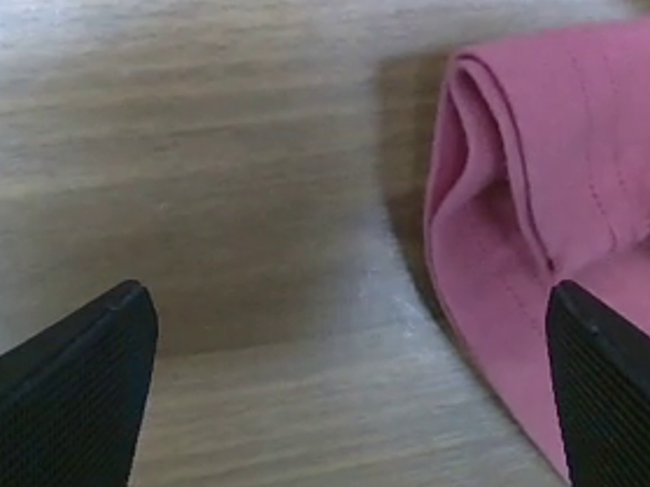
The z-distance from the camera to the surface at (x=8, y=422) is 3.8 inches.
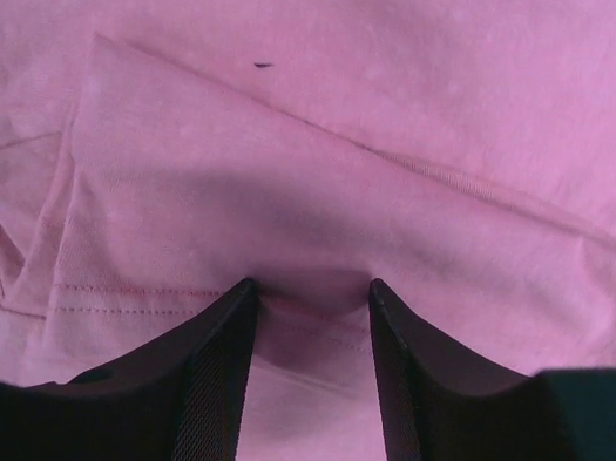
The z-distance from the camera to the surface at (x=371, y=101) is 5.5 inches.
